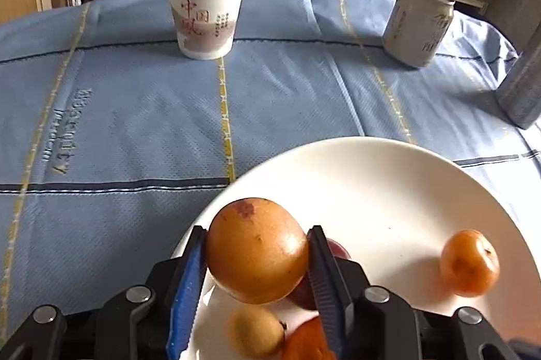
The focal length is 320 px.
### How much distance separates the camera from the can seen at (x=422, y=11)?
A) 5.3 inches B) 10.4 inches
B

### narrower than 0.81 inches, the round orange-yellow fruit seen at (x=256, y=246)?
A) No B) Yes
A

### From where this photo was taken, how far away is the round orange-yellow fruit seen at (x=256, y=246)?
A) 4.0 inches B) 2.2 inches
A

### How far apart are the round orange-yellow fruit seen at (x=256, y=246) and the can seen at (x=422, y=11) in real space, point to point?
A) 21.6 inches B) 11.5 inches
B

